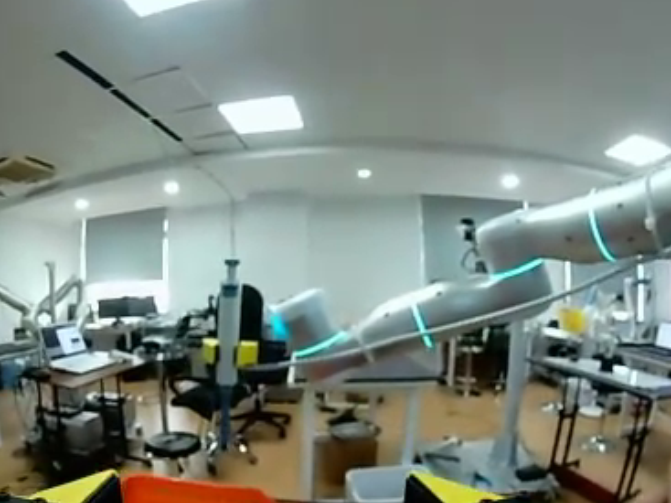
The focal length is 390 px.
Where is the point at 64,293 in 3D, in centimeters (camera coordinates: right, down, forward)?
(-231.0, 26.8, 275.3)

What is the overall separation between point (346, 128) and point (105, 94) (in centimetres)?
208.4

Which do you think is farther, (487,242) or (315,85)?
(315,85)

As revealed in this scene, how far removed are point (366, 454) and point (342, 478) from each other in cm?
20.4

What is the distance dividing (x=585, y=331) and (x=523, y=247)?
3877mm

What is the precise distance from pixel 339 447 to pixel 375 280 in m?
3.400

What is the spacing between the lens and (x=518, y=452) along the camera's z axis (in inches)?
81.84

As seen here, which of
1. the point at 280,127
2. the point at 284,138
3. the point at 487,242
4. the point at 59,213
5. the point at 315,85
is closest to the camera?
the point at 487,242

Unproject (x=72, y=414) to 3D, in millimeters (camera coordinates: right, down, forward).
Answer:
(-1787, 1060, 2031)

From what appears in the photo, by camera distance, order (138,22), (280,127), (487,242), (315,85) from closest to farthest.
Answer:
(487,242)
(138,22)
(315,85)
(280,127)

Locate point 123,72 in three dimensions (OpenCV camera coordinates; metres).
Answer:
(-1.281, -1.262, 2.088)

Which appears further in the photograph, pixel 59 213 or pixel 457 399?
pixel 59 213

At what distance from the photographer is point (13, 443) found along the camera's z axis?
194.6cm

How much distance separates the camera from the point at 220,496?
46.9cm

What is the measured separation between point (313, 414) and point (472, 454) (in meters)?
1.205

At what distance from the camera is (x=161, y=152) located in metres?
3.666

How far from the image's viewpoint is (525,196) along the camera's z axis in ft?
16.933

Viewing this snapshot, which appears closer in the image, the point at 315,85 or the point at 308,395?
the point at 308,395

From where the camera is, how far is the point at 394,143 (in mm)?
3759

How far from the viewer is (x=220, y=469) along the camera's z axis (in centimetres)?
207.0

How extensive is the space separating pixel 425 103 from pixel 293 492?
2929 mm

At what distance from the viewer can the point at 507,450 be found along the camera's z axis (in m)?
2.005

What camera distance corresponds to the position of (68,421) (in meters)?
1.923
